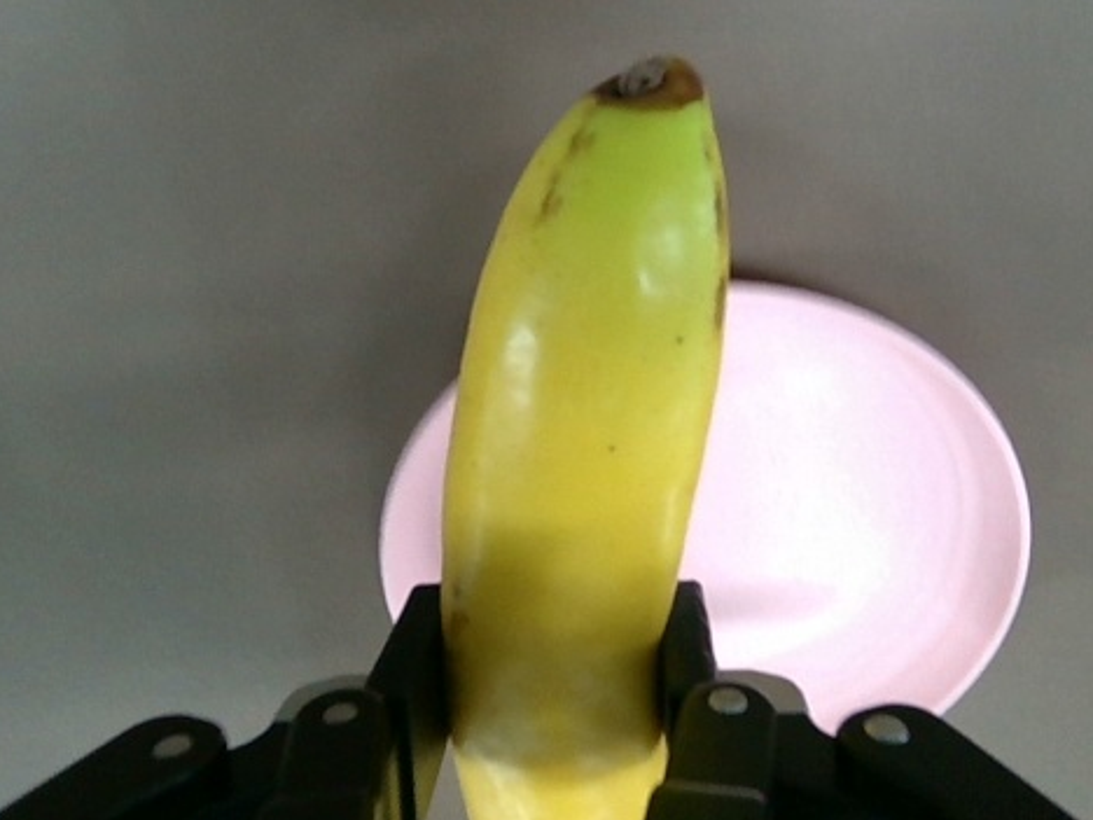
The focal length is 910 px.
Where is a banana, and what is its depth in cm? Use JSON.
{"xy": [596, 318], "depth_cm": 11.9}
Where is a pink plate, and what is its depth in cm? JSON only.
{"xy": [855, 554], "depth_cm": 29.5}
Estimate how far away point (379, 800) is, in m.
0.097
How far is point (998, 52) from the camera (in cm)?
23.5
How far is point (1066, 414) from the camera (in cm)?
28.0
